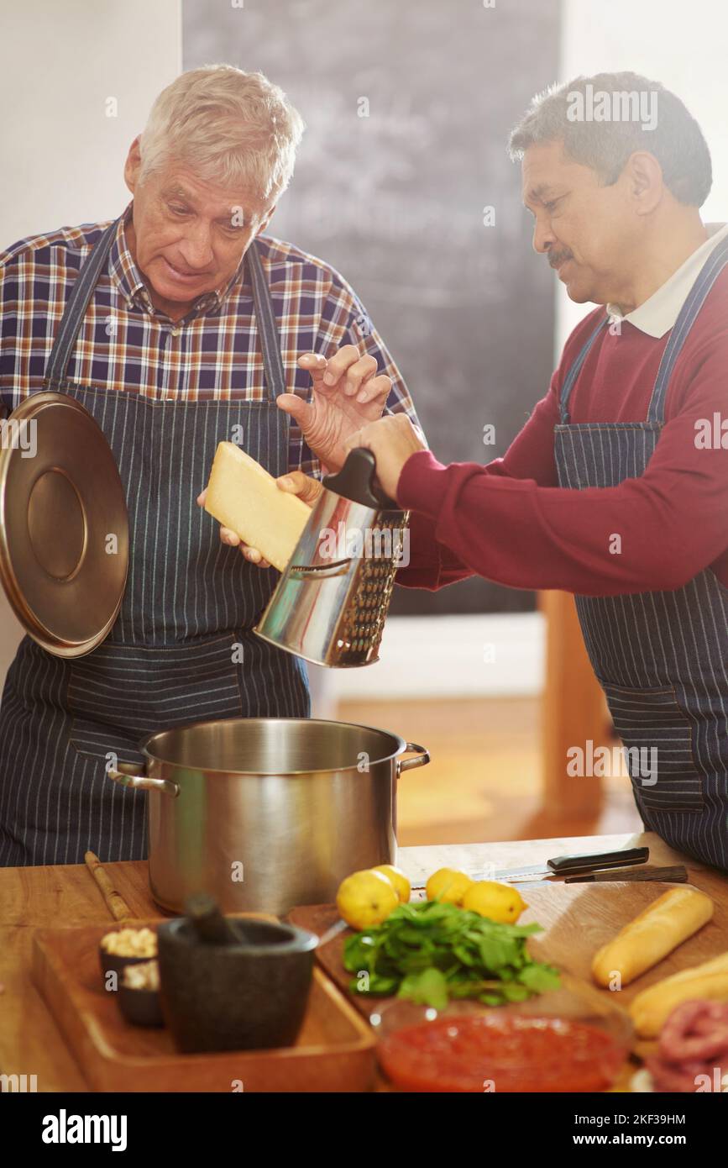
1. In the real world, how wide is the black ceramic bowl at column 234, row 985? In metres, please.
0.14 m
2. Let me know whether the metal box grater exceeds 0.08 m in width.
yes
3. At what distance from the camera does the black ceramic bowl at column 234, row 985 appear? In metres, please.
1.73 m
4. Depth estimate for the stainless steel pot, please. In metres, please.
2.07 m
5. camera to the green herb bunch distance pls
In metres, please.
1.92 m
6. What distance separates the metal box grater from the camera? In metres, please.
2.09 m
